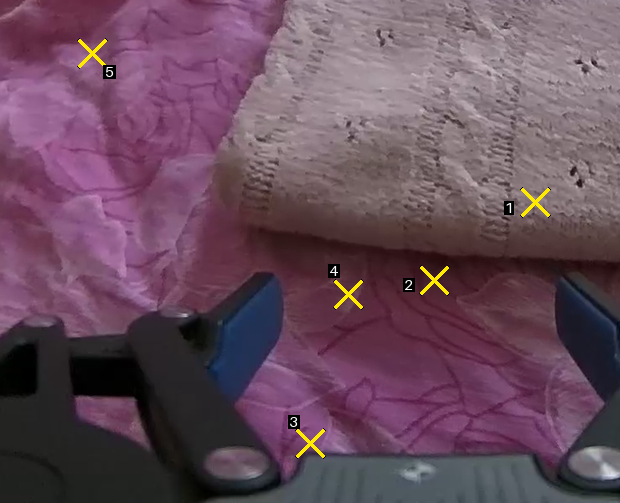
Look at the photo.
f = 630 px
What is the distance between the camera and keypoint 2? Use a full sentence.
The scene depth at keypoint 2 is 0.196 m.

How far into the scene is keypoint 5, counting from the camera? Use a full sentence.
From the viewpoint of this photo, keypoint 5 is 0.275 m away.

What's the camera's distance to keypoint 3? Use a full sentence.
From where the picture was taken, keypoint 3 is about 0.174 m away.

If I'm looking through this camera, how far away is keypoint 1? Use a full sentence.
The camera is separated from keypoint 1 by 0.183 m.

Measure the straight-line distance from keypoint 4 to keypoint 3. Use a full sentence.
Taking depth into account, keypoint 4 and keypoint 3 are 0.051 m apart.

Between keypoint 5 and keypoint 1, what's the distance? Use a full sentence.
Measured point to point, keypoint 5 and keypoint 1 are 0.212 m apart.

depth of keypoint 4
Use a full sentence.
Keypoint 4 is at a depth of 0.199 m.

